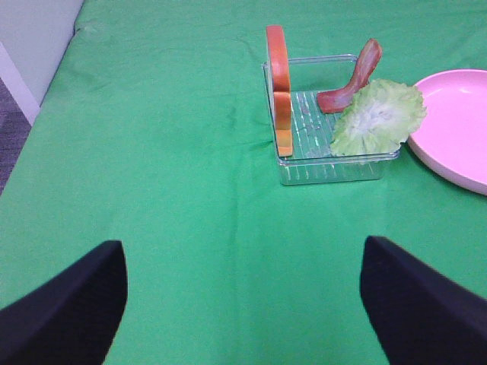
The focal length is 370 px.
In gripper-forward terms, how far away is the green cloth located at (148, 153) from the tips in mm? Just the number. 358
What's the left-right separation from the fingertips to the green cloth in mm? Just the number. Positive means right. -116
